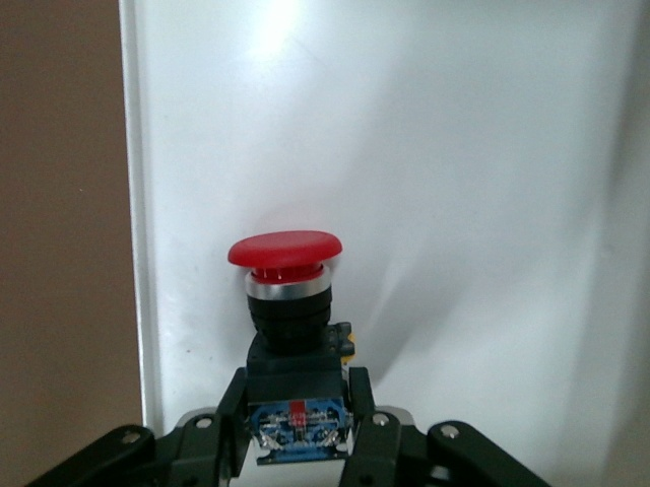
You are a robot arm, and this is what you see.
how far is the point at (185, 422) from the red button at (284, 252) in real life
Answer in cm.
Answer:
Roughly 6.4 cm.
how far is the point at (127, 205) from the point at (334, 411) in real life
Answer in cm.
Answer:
Roughly 23.6 cm.
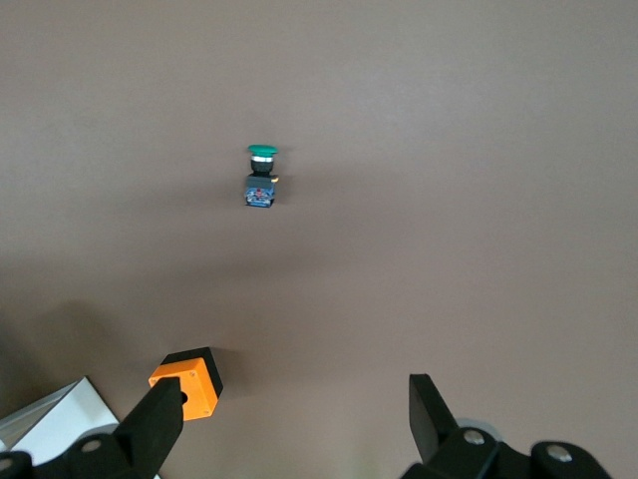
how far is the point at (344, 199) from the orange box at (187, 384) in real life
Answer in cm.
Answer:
Roughly 33.9 cm.
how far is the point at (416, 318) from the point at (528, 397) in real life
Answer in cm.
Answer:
Roughly 22.7 cm.
